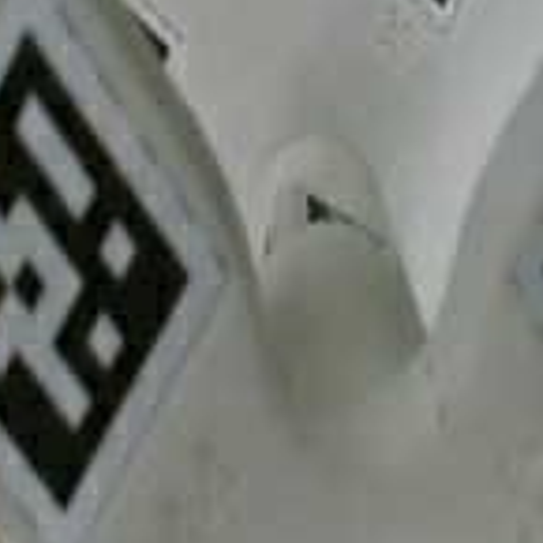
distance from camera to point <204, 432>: 6.2 cm.
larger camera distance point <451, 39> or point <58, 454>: Point <451, 39>.
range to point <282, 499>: 6.3 cm.
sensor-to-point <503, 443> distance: 6.3 cm.
